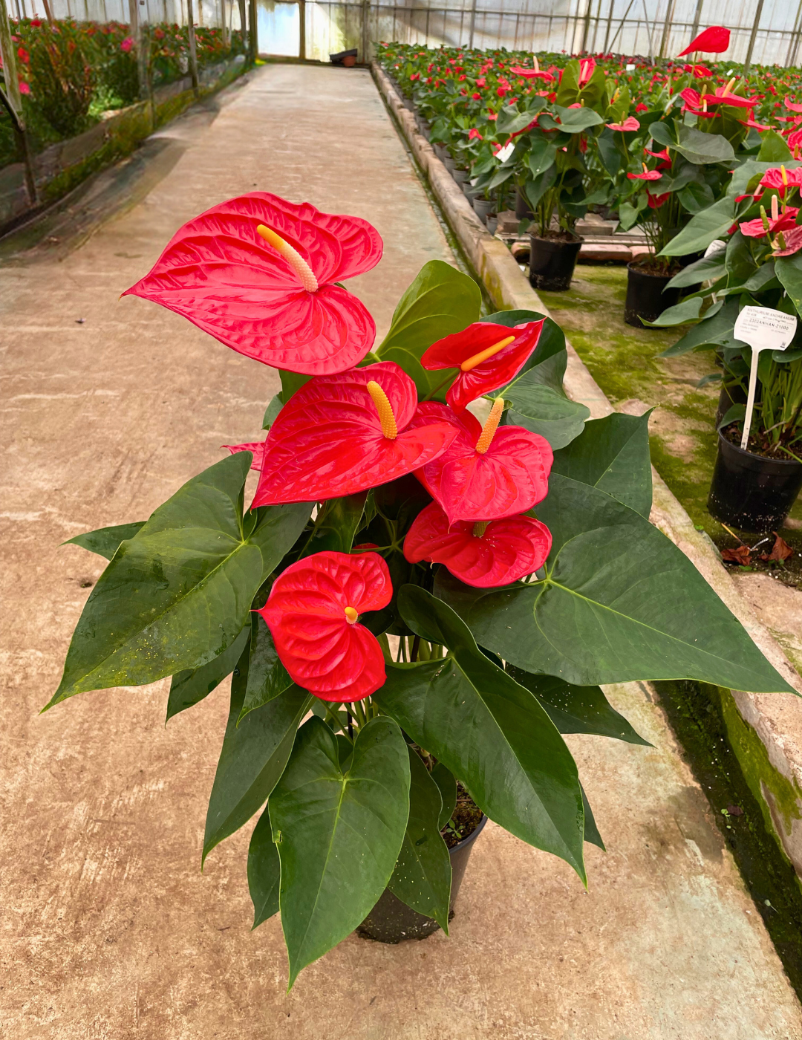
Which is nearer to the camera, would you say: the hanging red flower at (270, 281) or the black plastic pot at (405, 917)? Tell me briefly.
The hanging red flower sits closer.
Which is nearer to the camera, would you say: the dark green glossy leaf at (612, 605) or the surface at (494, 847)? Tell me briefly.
The dark green glossy leaf at (612, 605) sits closer.
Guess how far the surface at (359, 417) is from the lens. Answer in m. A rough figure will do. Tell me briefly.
Estimated at 0.63 meters.
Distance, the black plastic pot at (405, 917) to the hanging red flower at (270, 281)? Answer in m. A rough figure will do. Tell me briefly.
About 0.56 meters.
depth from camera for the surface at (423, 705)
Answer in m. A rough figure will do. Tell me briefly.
It's 0.68 meters away.
